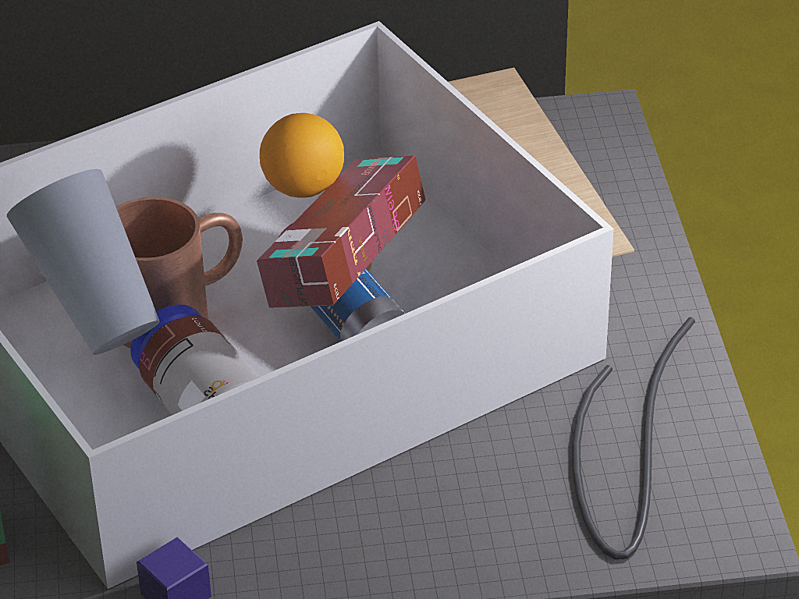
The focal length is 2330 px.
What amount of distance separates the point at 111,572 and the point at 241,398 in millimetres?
144

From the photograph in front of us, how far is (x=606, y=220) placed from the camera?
1785 millimetres

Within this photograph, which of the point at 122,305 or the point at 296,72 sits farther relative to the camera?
the point at 296,72

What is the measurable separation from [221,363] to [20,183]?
219 mm

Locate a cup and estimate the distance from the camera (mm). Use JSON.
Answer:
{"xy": [87, 259], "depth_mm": 1564}

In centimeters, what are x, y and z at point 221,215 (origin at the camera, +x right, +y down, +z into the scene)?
(-12.8, -6.0, 167.3)

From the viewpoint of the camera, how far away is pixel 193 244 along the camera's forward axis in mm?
1633

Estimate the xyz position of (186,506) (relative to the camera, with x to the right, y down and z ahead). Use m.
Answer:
(-0.138, 0.134, 1.505)

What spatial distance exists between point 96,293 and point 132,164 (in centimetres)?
18.0

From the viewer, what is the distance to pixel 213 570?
1.521m

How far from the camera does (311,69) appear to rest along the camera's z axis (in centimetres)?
176.3

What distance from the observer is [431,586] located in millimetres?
1509

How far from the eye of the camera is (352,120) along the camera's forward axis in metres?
1.817

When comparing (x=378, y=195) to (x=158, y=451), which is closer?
(x=158, y=451)

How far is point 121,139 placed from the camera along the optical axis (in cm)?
169.7

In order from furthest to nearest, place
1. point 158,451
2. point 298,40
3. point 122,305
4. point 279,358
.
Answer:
1. point 298,40
2. point 279,358
3. point 122,305
4. point 158,451

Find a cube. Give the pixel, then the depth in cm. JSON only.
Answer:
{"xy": [173, 573], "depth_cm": 147.6}

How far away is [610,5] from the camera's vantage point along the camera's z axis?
360.2cm

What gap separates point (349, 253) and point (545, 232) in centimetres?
15.8
